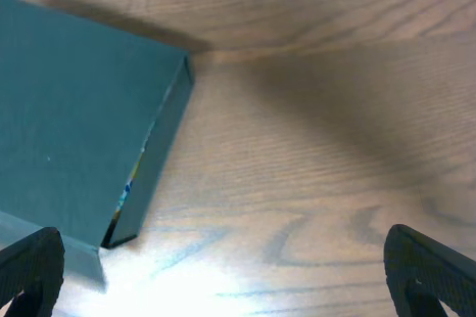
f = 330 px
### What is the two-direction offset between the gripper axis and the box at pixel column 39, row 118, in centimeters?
15.2 cm left, 3.4 cm down

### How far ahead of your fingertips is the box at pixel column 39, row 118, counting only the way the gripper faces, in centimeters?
18.4 cm

